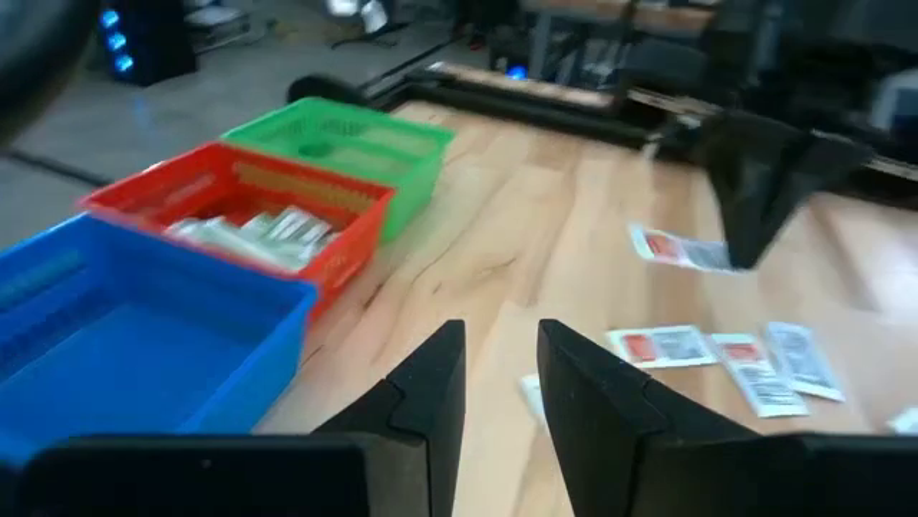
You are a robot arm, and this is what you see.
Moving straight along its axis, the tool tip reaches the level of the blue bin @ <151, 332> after 0.134 metres.
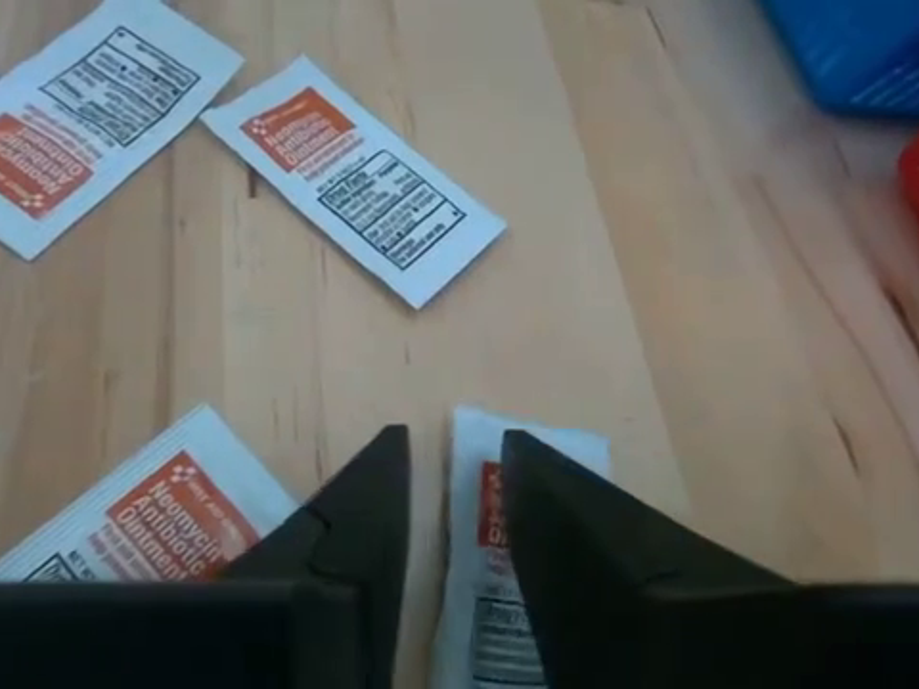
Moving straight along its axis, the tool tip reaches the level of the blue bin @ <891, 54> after 0.085 metres.
